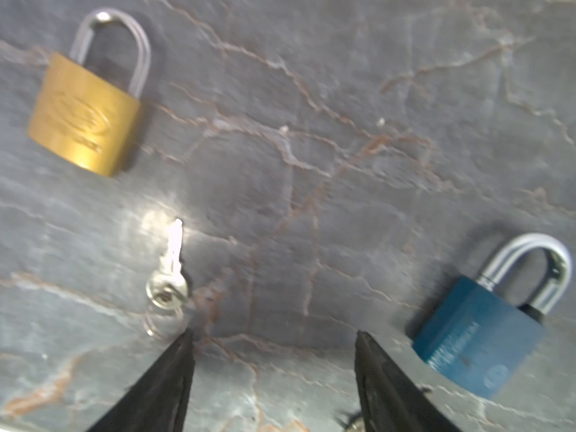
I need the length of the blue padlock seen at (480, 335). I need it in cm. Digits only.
6.2
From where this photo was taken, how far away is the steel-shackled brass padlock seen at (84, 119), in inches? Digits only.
2.7
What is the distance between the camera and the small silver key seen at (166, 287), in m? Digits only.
0.092
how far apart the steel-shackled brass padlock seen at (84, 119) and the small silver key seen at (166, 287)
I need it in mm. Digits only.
58
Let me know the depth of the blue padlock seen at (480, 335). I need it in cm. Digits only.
8.9
